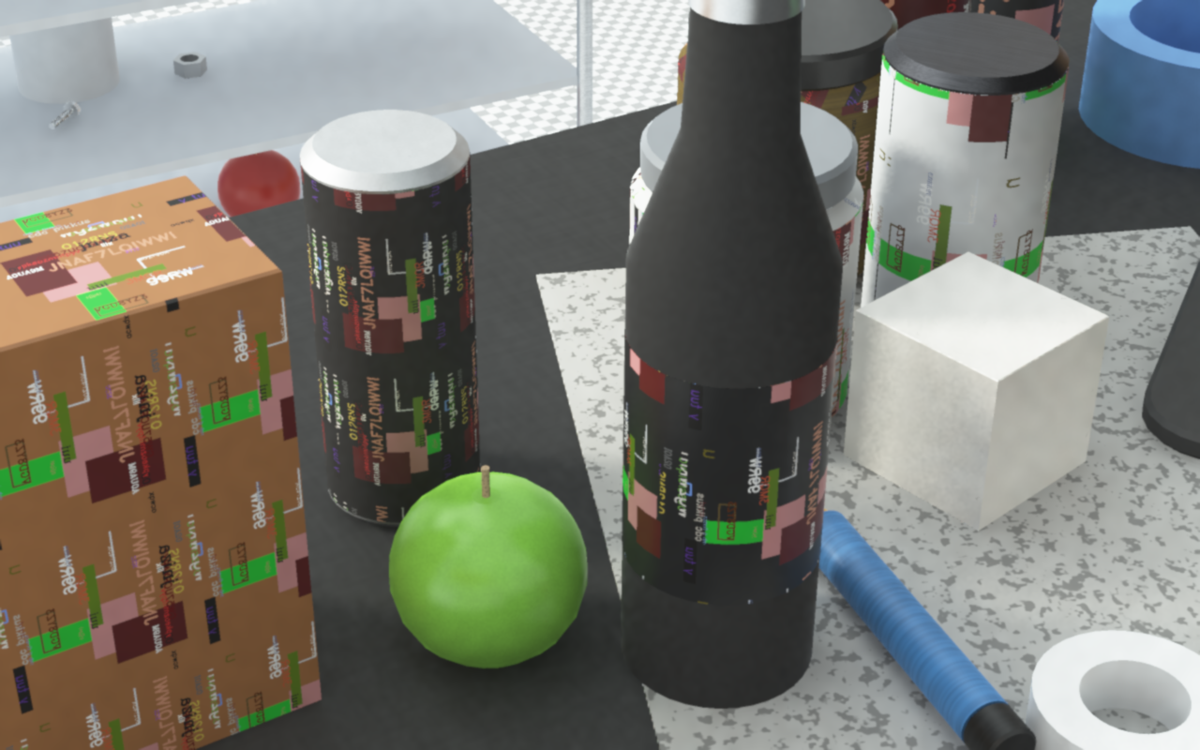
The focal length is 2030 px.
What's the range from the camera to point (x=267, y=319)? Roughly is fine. approx. 54 cm
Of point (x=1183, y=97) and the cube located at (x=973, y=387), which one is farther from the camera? point (x=1183, y=97)
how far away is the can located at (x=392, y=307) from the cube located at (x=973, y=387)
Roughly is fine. approx. 19 cm
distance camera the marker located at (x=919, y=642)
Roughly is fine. approx. 61 cm
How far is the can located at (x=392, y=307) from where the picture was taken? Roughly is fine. approx. 64 cm
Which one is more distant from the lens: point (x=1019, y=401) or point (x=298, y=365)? point (x=298, y=365)
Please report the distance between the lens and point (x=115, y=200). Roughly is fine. approx. 56 cm
